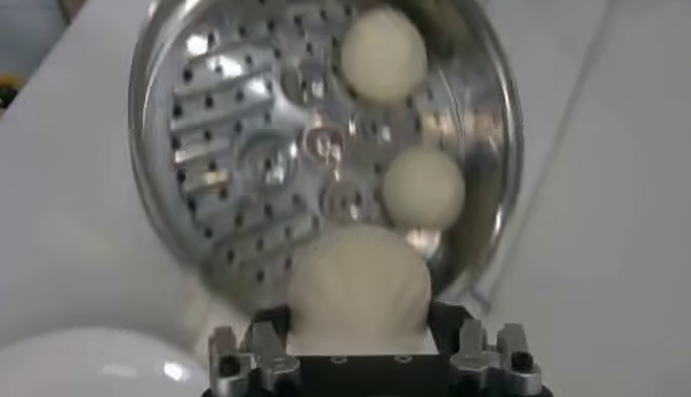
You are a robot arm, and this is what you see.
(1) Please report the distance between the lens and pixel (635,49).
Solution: 676 mm
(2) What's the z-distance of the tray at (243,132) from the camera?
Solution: 350 mm
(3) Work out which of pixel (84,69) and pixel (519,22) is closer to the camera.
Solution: pixel (84,69)
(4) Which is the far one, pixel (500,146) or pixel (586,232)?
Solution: pixel (586,232)
